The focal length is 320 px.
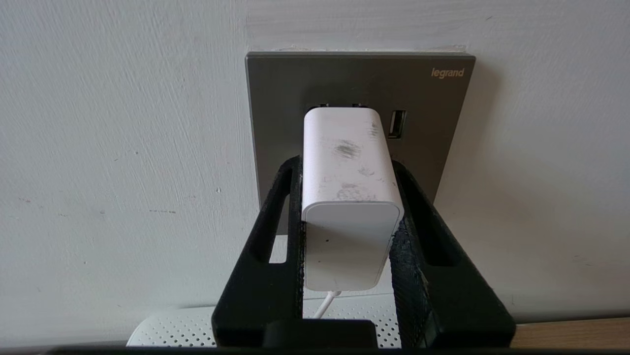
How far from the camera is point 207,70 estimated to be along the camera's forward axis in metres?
0.125

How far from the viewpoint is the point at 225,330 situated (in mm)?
65

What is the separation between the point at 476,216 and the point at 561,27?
97mm

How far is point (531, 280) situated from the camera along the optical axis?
0.215m

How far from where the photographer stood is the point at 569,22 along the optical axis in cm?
12.4

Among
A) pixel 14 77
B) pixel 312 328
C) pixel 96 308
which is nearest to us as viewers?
pixel 312 328

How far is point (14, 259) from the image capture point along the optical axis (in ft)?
0.567

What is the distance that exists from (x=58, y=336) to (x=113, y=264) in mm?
89

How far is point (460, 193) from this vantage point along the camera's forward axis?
16.7 cm

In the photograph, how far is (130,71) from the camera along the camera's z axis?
12.3cm

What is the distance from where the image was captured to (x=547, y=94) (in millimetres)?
140

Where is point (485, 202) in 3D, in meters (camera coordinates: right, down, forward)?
(0.092, 0.011, 0.172)

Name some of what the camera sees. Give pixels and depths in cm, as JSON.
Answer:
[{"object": "adapter", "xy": [351, 206], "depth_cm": 9.4}, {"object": "dark-grey wall socket", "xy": [286, 98], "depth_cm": 12.5}, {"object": "white router", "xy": [177, 327], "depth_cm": 19.7}]

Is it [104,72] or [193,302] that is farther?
[193,302]

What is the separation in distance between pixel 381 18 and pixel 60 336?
0.274 metres

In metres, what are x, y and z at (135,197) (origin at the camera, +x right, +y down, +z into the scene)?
(-0.089, 0.008, 0.156)

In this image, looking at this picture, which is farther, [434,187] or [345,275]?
[434,187]
